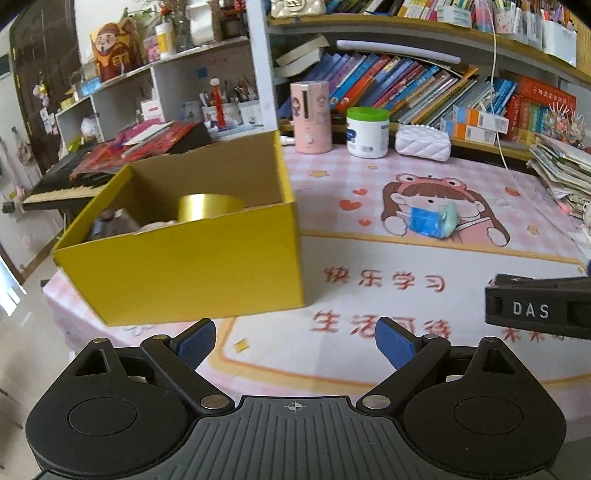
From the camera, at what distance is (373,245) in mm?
336

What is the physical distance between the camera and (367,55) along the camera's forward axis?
21.64 inches

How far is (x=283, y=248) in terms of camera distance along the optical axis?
0.720 feet

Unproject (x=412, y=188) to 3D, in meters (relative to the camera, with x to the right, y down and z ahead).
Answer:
(0.200, -0.115, 0.442)

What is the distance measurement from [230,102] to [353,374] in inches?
35.43

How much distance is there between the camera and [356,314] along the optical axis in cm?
26.1

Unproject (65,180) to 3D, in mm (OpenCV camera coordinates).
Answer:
(-852, -273, 716)

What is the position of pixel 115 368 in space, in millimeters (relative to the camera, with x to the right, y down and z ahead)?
(-55, 34, 65)

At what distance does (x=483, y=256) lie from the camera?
301 millimetres

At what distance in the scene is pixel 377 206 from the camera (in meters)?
0.405

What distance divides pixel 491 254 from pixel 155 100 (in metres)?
1.046

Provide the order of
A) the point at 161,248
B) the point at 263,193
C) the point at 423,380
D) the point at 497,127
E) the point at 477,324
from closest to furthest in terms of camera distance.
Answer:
the point at 423,380
the point at 161,248
the point at 477,324
the point at 263,193
the point at 497,127

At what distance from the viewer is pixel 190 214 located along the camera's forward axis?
0.295 meters

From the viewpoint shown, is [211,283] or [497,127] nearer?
[211,283]

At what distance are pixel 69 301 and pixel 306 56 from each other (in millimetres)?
707

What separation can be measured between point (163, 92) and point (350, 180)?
735 millimetres

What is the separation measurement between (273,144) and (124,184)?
22.7 cm

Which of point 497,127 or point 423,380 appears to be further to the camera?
point 497,127

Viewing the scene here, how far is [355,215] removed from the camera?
39.1 centimetres

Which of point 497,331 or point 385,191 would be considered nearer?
point 497,331

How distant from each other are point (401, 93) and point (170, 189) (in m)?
0.586

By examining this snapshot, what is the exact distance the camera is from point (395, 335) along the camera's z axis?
113mm

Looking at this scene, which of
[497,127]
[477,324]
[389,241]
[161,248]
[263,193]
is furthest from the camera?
[497,127]
